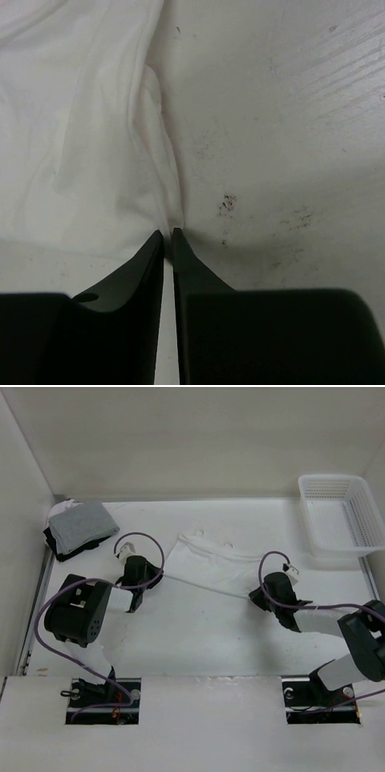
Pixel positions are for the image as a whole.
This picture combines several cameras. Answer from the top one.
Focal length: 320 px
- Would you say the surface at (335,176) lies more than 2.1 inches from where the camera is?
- yes
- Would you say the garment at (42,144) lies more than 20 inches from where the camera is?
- no
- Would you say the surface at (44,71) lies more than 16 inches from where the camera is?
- no
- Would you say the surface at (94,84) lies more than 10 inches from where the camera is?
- no
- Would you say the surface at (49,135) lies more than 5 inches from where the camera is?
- yes
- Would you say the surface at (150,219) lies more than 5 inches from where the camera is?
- yes
